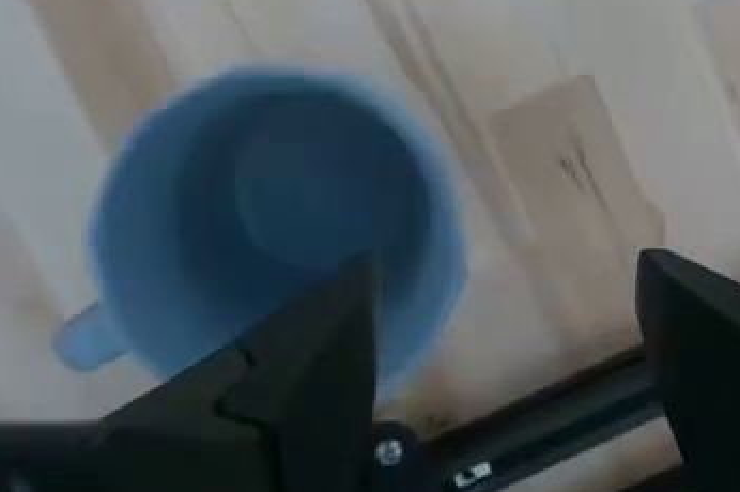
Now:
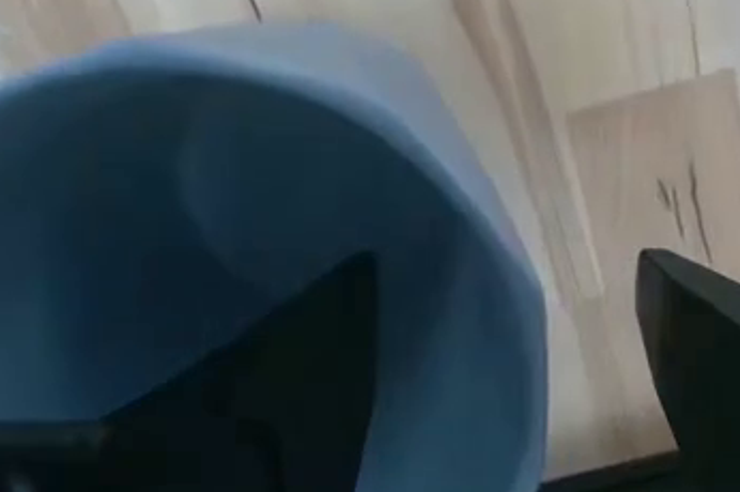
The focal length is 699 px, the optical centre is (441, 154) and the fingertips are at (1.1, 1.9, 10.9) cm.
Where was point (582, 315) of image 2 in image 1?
[524, 258]
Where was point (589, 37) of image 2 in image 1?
[490, 66]
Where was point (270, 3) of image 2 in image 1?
[269, 54]
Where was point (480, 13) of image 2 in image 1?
[413, 59]
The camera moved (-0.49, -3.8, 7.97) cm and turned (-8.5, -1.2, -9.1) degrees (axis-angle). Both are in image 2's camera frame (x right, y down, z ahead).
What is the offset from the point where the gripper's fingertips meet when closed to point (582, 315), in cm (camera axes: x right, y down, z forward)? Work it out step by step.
In image 1: (524, 258)
Lens distortion: small
With the camera's turn undone = (524, 258) rotated by (8.5, 1.2, 9.1) degrees = (529, 167)
Disparity in y = 167 - 315 = -148 px
Pixels from centre = 167 - 154 = 13 px
Depth = (focal length * move down - pixels from centre * move ahead) / disparity = (699 * (-3.8) - 13 * 7.97) / (-148) = (-2656.2 - 103.61) / (-148) = -2759.81 / (-148) = 18.6 cm
Right of the camera = (x - centre x) * depth / focal length = (582 - 441) * 18.6 / 699 = 3.8 cm
Down from the camera = (y - centre y) * depth / focal length = (315 - 154) * 18.6 / 699 = 4.3 cm
Offset = (right, down, depth) - fingertips = (3.8, 4.3, 18.6) - (1.1, 1.9, 10.9) = (2.7, 2.4, 7.7) cm
Would closing now pinch that exact spot? no
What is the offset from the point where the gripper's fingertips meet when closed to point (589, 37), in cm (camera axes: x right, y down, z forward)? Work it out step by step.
In image 1: (490, 66)
Lens distortion: small
With the camera's turn undone = (490, 66) rotated by (8.5, 1.2, 9.1) degrees = (529, -32)
Disparity in y = -32 - 37 = -69 px
Pixels from centre = -32 - 154 = -186 px
Depth = (focal length * move down - pixels from centre * move ahead) / disparity = (699 * (-3.8) - (-186) * 7.97) / (-69) = (-2656.2 - (-1482.42)) / (-69) = -1173.78 / (-69) = 17.0 cm
Right of the camera = (x - centre x) * depth / focal length = (589 - 441) * 17.0 / 699 = 3.6 cm
Down from the camera = (y - centre y) * depth / focal length = (37 - 154) * 17.0 / 699 = -2.8 cm
Offset = (right, down, depth) - fingertips = (3.6, -2.8, 17.0) - (1.1, 1.9, 10.9) = (2.5, -4.7, 6.1) cm
Would closing now pinch that exact spot? no
